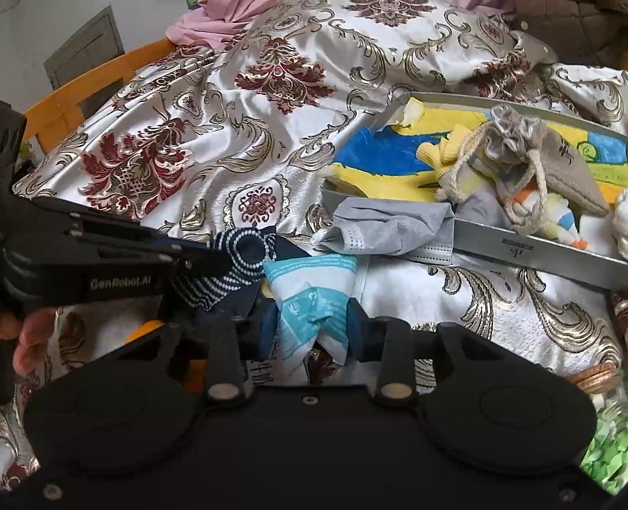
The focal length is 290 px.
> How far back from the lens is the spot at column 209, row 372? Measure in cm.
6.2 cm.
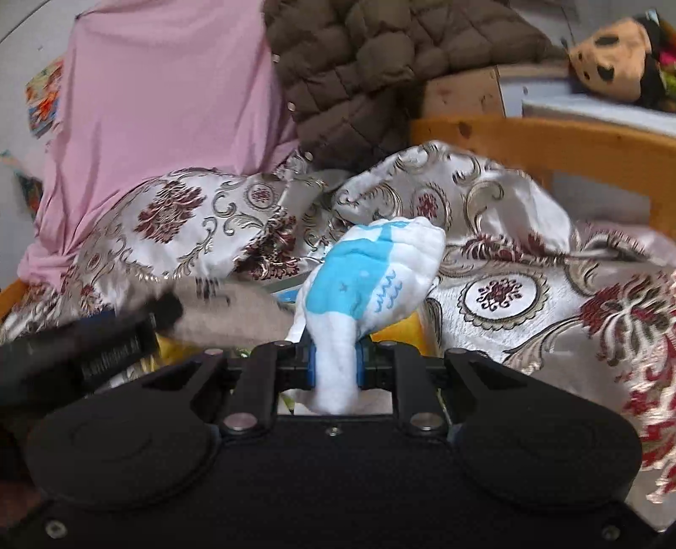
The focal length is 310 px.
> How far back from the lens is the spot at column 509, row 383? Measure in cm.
6.9 cm.
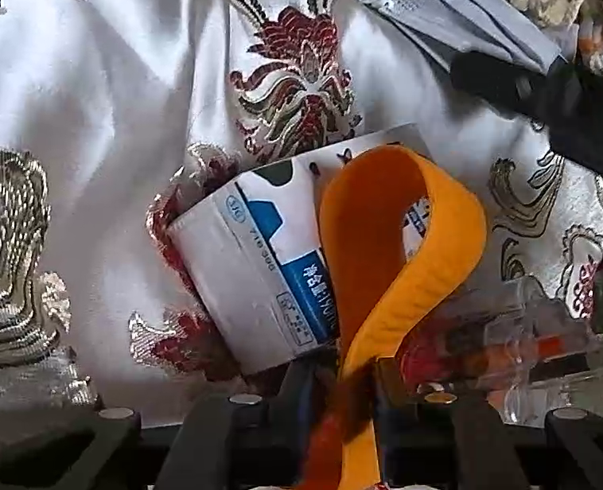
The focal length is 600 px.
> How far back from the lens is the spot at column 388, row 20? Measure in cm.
27.4 cm.
